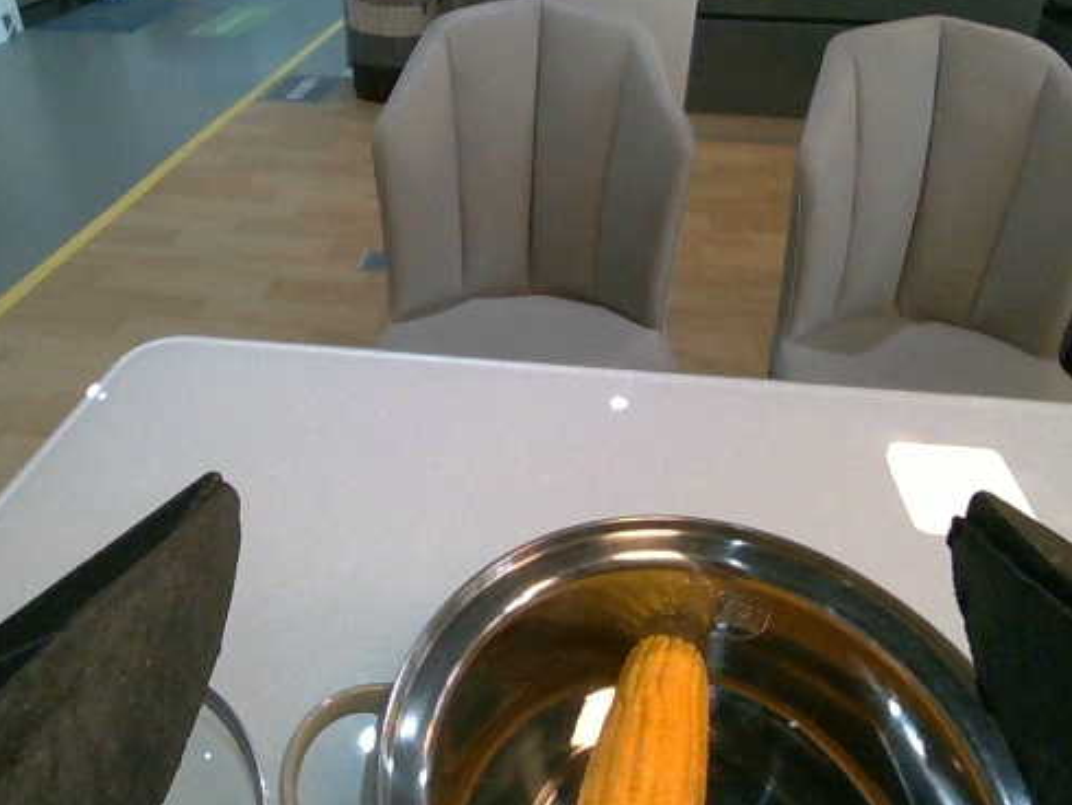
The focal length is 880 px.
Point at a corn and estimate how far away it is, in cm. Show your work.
Location: (646, 744)
Edge pixels: (599, 737), (706, 743)
Size in pixels = sqrt((706 - 599)^2 + (743 - 737)^2) = 107 px
Actual size ≈ 4.2 cm
Distance from the camera = focal length * actual size / size in pixels = 880 * 4.2 / 107 = 34.5 cm
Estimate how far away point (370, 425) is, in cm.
70.9
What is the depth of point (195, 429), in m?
0.70
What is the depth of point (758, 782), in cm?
40.6
